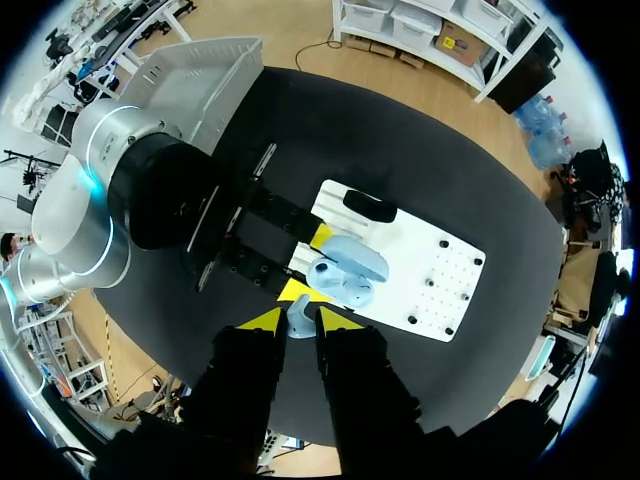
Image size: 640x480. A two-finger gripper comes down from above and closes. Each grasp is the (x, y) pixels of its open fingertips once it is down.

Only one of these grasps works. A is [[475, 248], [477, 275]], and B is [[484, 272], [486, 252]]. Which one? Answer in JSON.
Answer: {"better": "A", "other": "misses"}

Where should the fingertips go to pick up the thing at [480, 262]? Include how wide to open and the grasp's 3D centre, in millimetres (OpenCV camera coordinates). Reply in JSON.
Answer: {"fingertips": [[476, 272], [478, 251]], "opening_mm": 33, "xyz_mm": [273, 46, 257]}

